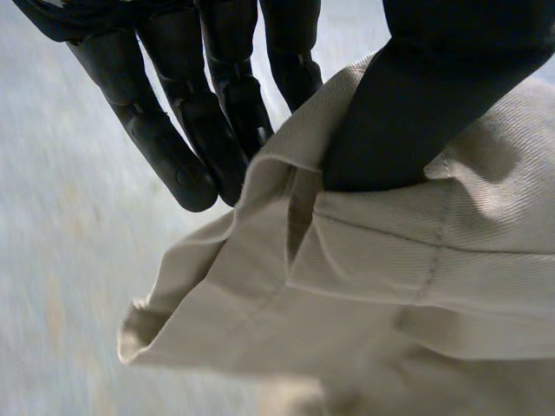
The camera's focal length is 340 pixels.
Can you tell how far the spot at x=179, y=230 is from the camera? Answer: Close to 52.9 cm.
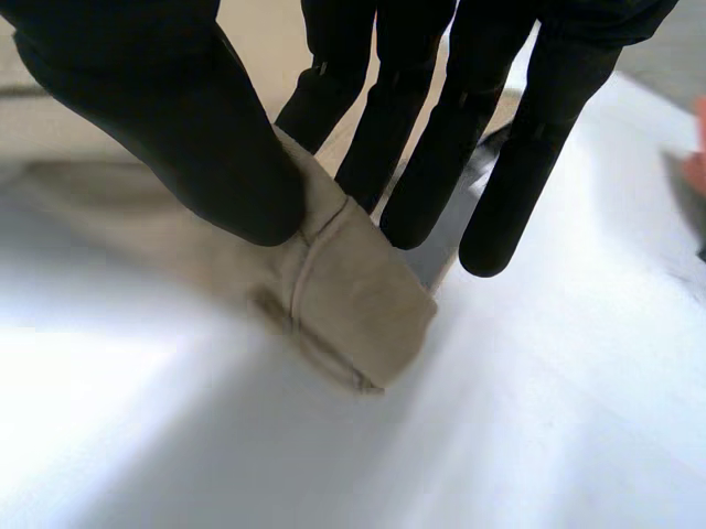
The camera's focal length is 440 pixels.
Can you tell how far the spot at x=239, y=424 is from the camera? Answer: Close to 16.9 cm.
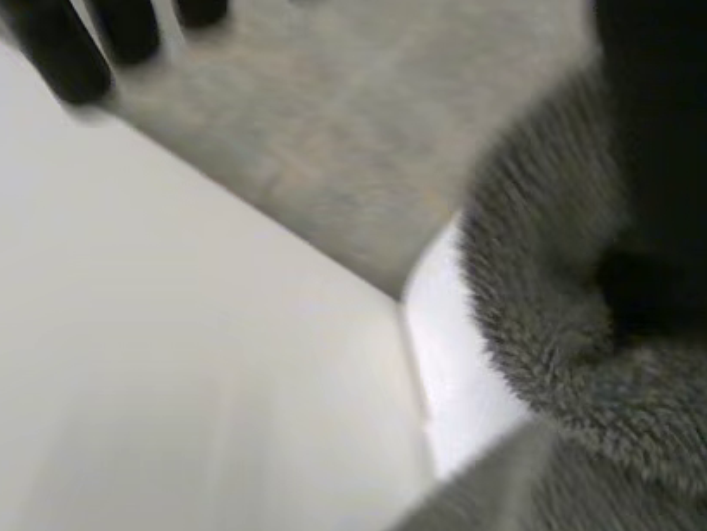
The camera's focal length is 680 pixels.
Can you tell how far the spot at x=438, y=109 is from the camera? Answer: Close to 50.4 cm.
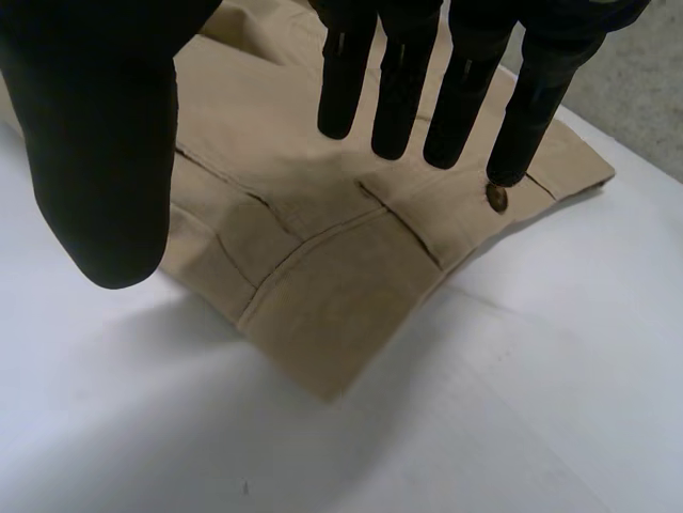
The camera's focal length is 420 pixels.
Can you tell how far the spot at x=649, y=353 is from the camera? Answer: Close to 21.9 cm.
